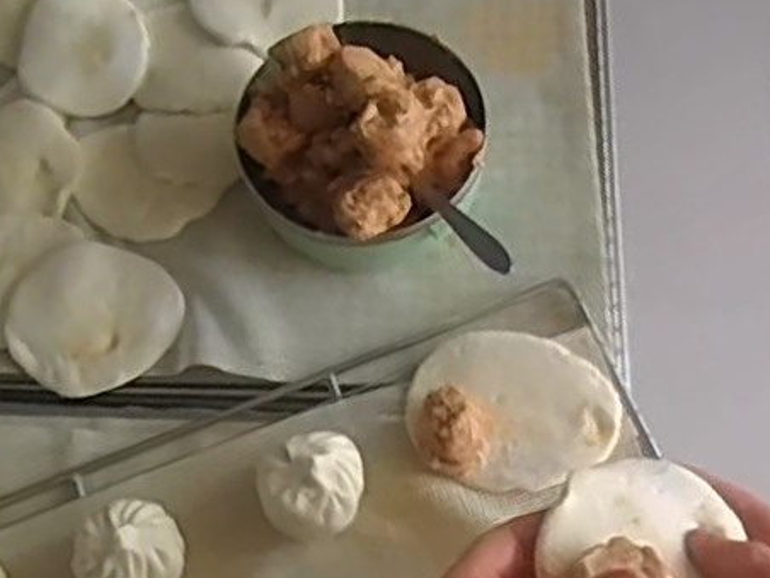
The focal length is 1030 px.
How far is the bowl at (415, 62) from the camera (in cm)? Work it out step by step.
Endpoints: (234, 120), (487, 120)
True size ≈ 14.6 cm
Size in pixels = 487 - 234 = 253 px
Distance = focal length * true size / size in pixels = 1030 * 14.6 / 253 = 59.4 cm
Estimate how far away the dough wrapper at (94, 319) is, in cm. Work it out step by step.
Endpoints: (3, 319), (184, 319)
True size ≈ 10.6 cm
Size in pixels = 184 - 3 = 181 px
Distance = focal length * true size / size in pixels = 1030 * 10.6 / 181 = 60.3 cm
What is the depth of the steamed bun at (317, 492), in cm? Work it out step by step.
Endpoints: (310, 431), (310, 540)
True size ≈ 5.6 cm
Size in pixels = 540 - 431 = 109 px
Distance = focal length * true size / size in pixels = 1030 * 5.6 / 109 = 52.9 cm
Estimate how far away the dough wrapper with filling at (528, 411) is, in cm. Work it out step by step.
Endpoints: (405, 411), (622, 411)
True size ≈ 11.6 cm
Size in pixels = 622 - 405 = 217 px
Distance = focal length * true size / size in pixels = 1030 * 11.6 / 217 = 55.1 cm
